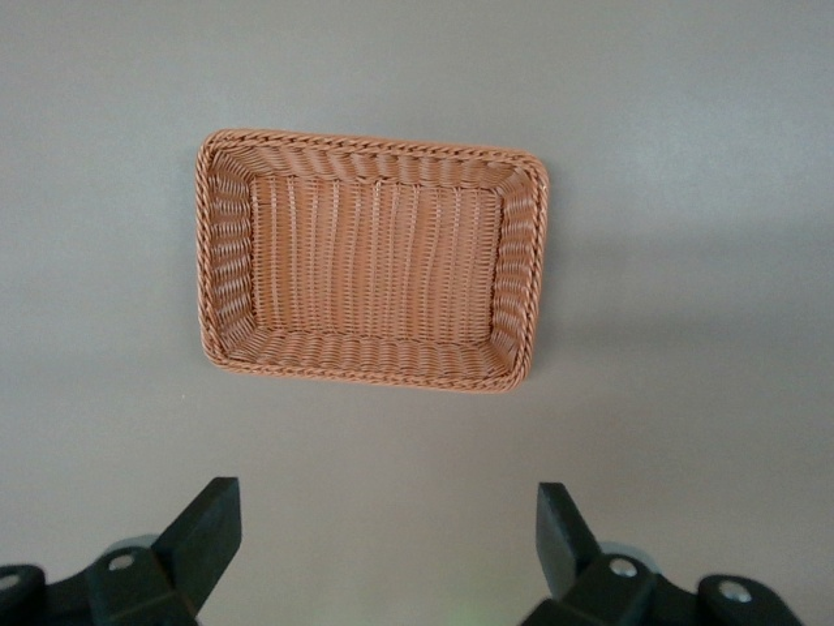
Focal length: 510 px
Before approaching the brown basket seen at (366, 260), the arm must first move 5.1cm left and 9.2cm up.
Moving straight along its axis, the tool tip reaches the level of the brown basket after 40.8cm.
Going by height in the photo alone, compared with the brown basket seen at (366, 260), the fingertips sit lower.
